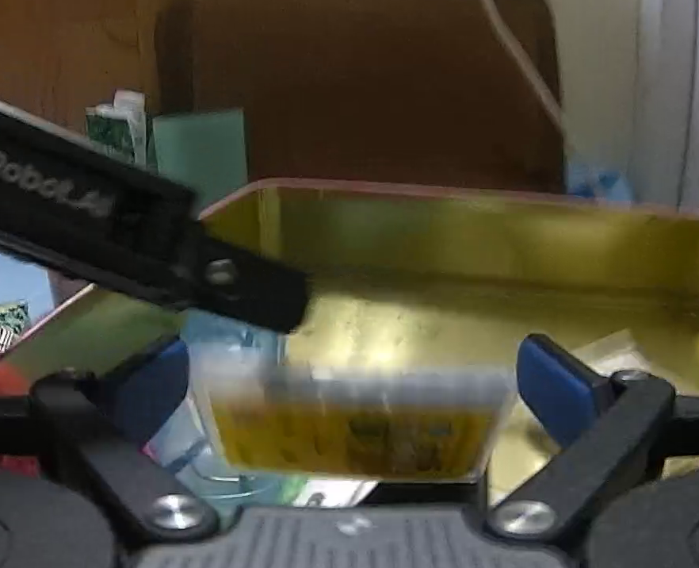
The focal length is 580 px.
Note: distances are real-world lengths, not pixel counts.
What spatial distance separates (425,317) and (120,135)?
1.006 feet

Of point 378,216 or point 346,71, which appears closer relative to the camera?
point 378,216

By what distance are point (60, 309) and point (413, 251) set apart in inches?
8.91

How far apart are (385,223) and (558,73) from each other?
0.281m

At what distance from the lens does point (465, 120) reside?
0.512m

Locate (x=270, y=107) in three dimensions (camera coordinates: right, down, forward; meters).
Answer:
(-0.071, -0.157, 0.506)

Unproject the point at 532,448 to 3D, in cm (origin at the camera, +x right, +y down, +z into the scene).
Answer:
(8.1, 7.5, 24.7)

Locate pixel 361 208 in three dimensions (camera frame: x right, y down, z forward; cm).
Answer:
(0.8, -4.8, 37.2)

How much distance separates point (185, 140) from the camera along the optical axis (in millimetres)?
465

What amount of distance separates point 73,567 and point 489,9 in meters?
0.524

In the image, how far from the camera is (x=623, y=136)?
1.859 ft

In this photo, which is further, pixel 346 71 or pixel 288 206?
pixel 346 71

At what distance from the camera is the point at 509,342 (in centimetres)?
32.4

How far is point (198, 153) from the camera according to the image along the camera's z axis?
46.5 cm

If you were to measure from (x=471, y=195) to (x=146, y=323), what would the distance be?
0.665 ft

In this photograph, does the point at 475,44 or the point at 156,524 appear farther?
the point at 475,44

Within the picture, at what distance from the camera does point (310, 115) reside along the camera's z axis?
1.666 ft

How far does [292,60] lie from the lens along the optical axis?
0.490m

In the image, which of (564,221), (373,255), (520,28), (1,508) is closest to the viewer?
(1,508)

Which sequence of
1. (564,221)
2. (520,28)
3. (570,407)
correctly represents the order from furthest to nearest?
(520,28)
(564,221)
(570,407)

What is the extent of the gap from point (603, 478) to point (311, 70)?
48.1 cm

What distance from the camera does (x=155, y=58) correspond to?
0.509 m

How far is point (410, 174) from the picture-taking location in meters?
0.529
